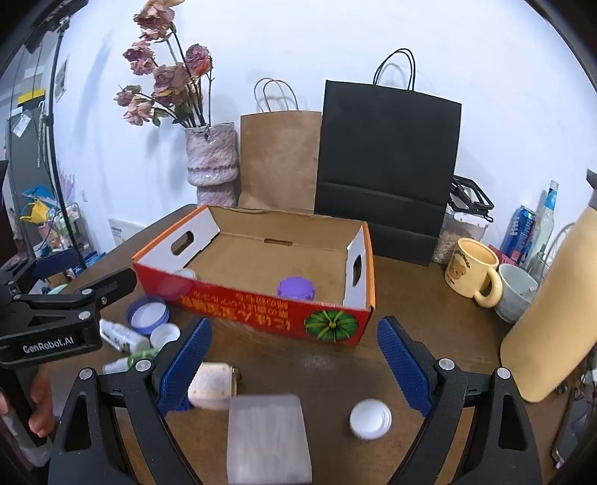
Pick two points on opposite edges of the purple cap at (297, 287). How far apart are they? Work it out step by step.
Actual span ≈ 5.2 cm
Edge pixels: (278, 286), (315, 289)
Apparent span = √((315 - 278)² + (289 - 286)²) = 37 px
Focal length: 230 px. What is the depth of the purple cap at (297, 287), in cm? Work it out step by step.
Distance = focal length · actual span / apparent span = 230 · 5.2 / 37 = 32.3 cm
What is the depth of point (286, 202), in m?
0.491
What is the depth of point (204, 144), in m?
0.439
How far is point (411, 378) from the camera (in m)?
0.070
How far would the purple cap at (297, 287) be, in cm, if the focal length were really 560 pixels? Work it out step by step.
Distance = focal length · actual span / apparent span = 560 · 5.2 / 37 = 78.7 cm
